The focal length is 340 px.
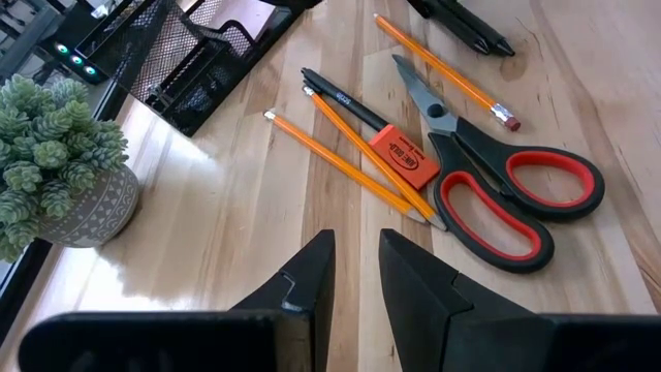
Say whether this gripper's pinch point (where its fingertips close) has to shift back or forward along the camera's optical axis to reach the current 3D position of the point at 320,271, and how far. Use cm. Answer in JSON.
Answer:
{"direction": "back", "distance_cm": 3.5}

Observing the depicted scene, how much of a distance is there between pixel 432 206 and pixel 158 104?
299mm

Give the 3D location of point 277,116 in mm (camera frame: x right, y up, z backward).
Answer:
(-51, 67, -307)

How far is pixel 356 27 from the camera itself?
0.33 m

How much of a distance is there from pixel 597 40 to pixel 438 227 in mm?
162

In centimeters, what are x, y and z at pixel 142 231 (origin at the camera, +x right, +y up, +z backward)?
(-18.0, -4.0, -31.4)

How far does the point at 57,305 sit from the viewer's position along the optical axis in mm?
314

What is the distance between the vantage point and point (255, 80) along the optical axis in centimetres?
36.0

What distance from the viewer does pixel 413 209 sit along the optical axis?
0.677ft

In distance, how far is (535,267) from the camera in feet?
0.53

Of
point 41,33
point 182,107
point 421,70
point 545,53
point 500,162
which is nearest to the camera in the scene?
point 500,162

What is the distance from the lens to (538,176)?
0.612ft

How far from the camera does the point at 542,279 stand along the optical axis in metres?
0.16

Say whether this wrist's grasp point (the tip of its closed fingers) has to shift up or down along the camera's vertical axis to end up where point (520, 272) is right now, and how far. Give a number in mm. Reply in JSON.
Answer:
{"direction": "down", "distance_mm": 22}

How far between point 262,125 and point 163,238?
135 millimetres

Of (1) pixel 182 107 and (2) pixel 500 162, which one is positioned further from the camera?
(1) pixel 182 107

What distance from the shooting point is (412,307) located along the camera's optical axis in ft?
0.25

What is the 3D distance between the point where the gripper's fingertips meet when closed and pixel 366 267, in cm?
9.9

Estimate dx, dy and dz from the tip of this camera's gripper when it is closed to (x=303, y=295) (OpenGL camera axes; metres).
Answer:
(-0.016, -0.001, 0.045)

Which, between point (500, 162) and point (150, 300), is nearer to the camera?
point (500, 162)

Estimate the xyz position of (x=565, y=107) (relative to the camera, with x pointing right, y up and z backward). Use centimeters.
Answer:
(14.1, 4.9, -20.0)

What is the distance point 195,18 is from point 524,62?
0.35 m

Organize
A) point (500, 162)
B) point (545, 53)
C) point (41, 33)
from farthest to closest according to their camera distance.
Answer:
1. point (41, 33)
2. point (545, 53)
3. point (500, 162)

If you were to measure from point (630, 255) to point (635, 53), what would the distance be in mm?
129

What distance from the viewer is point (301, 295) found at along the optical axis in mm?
64

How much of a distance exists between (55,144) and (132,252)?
11.0 cm
